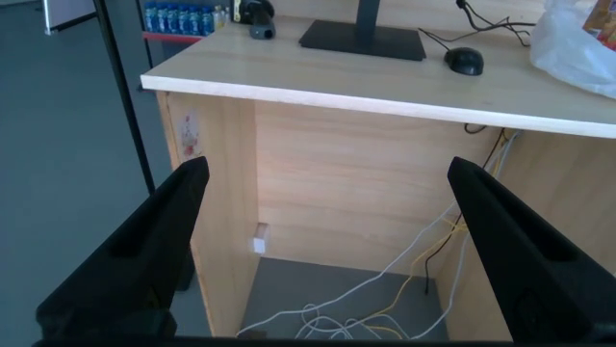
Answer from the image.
pixel <576, 305>/pixel <298, 93> farther from lens: Pixel <298, 93>
estimated depth of pixel <446, 330>: 112.9 centimeters
depth of pixel <171, 65>: 43.9 centimeters
lens-to-pixel <433, 146> distance: 90.3 centimeters
